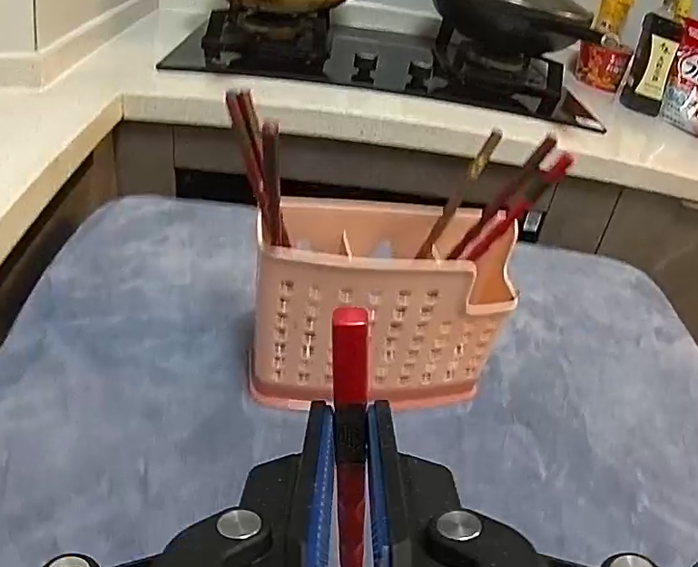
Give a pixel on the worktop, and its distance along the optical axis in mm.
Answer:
(93, 405), 384 mm

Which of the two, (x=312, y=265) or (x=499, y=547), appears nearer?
(x=499, y=547)

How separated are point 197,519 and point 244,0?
824mm

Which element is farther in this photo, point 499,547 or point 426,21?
point 426,21

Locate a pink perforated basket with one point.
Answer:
[382,331]

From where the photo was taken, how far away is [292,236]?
391 mm

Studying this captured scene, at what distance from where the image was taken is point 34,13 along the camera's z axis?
2.115ft

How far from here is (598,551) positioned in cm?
34.8

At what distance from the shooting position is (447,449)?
411 mm

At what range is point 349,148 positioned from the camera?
2.603 feet

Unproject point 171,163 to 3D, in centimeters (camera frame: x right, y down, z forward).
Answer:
(-27.1, -18.1, 80.7)

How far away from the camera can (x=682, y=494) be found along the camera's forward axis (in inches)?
15.43

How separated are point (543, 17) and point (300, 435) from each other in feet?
2.51

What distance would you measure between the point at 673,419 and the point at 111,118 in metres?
0.77

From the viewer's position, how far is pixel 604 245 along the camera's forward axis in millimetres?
904

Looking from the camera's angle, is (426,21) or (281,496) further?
(426,21)

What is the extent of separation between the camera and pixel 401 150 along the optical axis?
2.611 ft

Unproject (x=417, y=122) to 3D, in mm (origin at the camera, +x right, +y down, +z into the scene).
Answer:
(98, -228, 764)

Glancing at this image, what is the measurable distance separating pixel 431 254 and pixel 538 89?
0.71 meters
